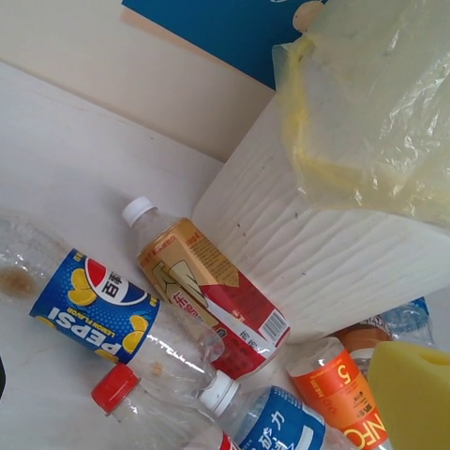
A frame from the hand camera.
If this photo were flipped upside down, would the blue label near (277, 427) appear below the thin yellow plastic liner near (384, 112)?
no
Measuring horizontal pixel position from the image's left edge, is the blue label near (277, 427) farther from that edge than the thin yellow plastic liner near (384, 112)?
no
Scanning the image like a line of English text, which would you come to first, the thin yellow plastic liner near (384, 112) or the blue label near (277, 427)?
the blue label
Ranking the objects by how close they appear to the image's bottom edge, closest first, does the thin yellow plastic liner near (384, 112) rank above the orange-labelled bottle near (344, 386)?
no
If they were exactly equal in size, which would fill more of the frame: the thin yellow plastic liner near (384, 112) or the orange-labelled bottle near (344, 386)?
the thin yellow plastic liner
